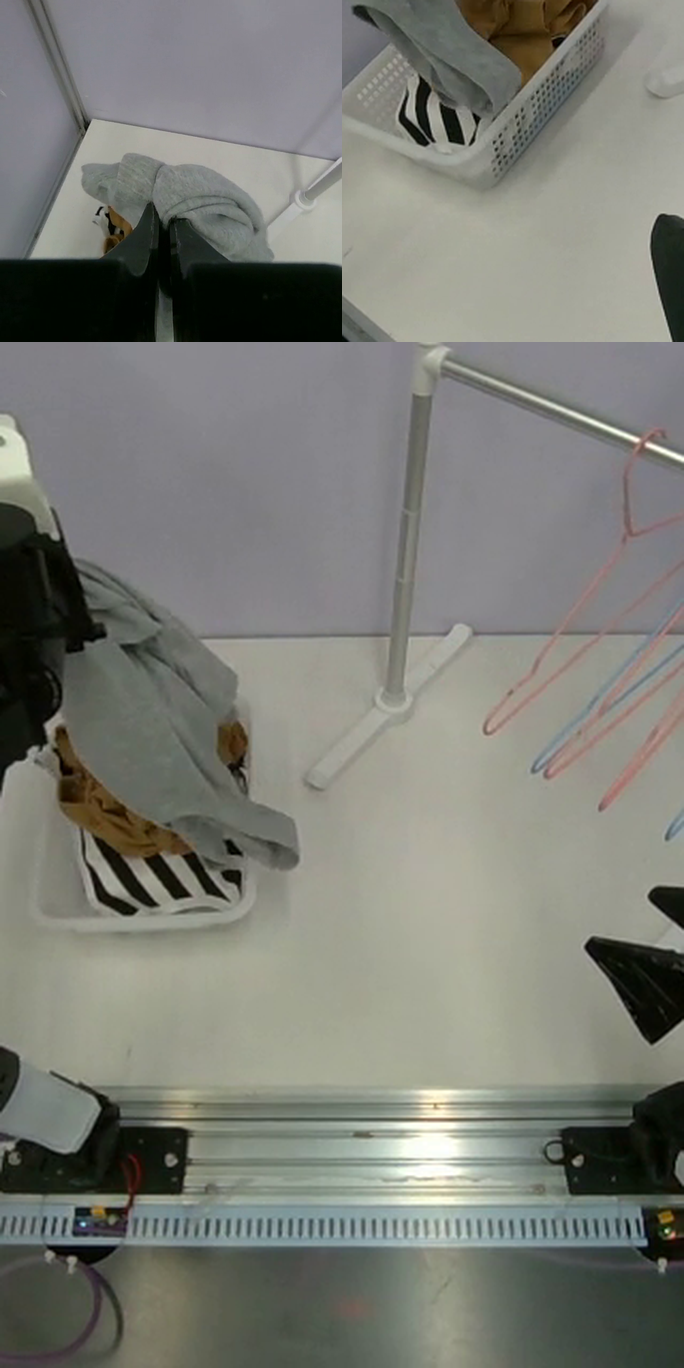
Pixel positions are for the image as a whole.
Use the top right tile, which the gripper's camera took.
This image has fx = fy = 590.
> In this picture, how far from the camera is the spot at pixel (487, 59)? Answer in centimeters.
57 centimeters.
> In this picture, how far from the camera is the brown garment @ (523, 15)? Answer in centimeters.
70 centimeters.
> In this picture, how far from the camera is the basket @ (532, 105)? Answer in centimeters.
67 centimeters.
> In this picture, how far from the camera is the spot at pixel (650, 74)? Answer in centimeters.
75 centimeters.
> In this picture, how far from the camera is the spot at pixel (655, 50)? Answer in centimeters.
78 centimeters.
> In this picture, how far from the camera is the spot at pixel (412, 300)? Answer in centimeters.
64 centimeters.
